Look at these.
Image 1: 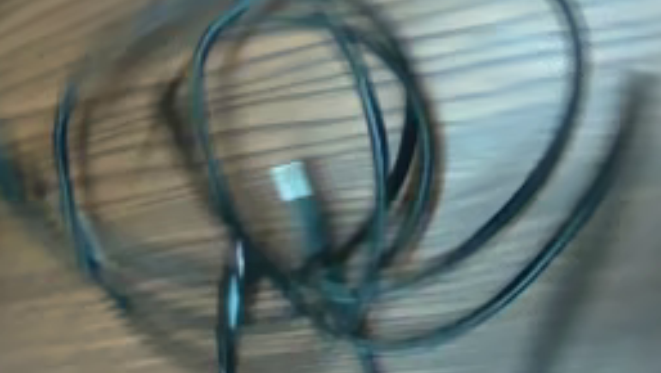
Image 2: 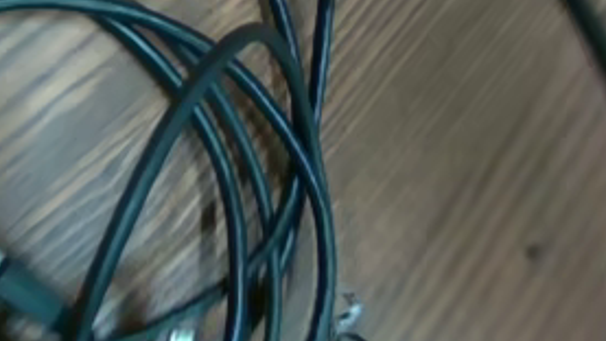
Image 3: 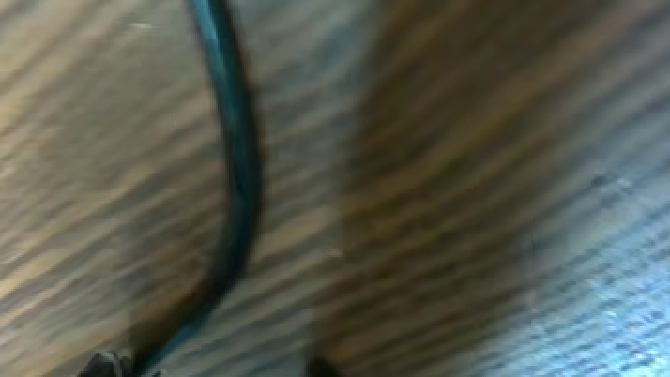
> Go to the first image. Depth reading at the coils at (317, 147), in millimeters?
Looks like 300 millimeters.
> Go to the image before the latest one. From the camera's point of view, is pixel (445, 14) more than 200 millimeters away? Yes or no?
yes
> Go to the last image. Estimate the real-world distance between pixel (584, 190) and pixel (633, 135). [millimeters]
Approximately 9 millimeters.
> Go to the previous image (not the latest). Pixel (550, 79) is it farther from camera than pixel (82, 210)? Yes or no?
yes
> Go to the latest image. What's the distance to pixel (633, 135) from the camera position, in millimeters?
Roughly 82 millimeters from the viewpoint.
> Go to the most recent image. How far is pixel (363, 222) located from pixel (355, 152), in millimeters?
11 millimeters or so.
